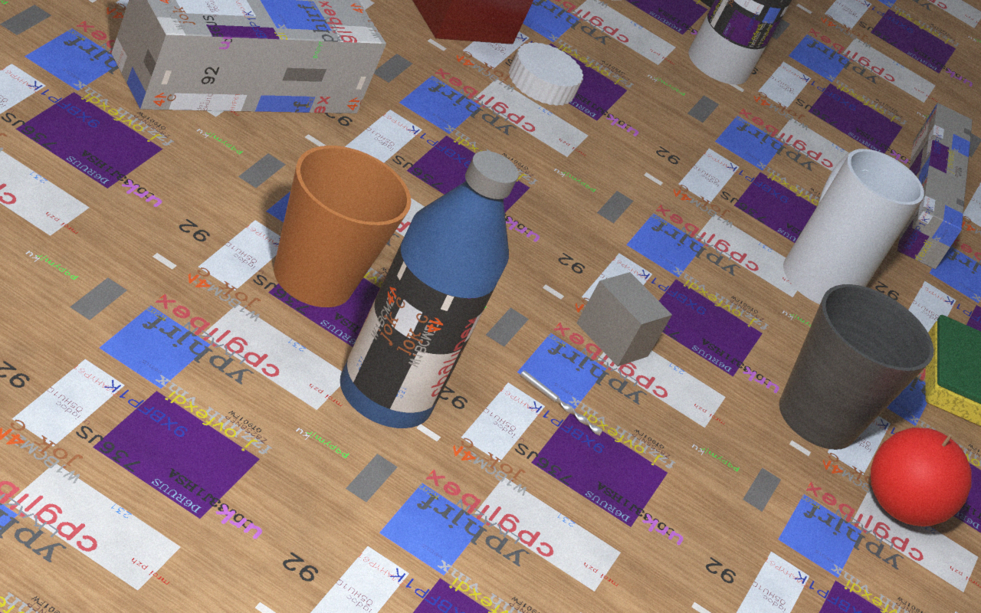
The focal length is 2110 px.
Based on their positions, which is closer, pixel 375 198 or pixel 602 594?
pixel 602 594

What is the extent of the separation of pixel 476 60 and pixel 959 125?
1.506ft

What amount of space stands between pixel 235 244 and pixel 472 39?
1.324ft

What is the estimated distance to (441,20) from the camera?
69.02 inches

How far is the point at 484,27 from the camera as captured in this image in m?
1.775

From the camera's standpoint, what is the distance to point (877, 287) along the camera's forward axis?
173.4 cm

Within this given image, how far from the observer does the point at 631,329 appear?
1.502m

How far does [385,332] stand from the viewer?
1.340m

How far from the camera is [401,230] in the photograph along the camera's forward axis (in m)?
1.544

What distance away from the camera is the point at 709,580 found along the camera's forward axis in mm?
1383

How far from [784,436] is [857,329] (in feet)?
0.327

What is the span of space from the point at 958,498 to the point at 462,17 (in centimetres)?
58.5

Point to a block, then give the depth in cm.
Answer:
[624,319], 150.5 cm

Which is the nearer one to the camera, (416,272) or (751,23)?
(416,272)

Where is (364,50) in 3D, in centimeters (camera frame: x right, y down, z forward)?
(-9.5, -19.3, 158.9)

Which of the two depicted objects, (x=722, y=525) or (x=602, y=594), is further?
(x=722, y=525)

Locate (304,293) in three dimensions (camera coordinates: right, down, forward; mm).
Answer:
(-126, -9, 1433)

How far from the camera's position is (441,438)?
138.8 cm

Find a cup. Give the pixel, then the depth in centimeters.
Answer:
(845, 377), 149.0 centimeters
